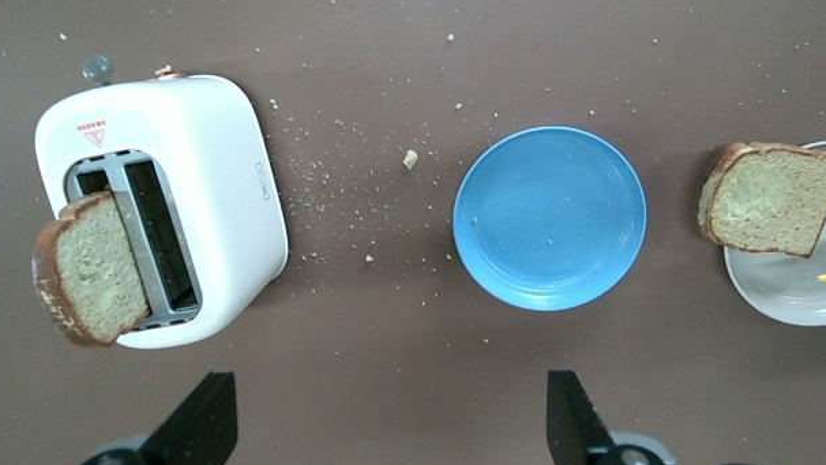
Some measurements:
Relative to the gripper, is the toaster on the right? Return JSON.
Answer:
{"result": false}
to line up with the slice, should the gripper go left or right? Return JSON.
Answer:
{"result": "left"}
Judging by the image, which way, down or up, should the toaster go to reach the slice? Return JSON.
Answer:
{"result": "down"}
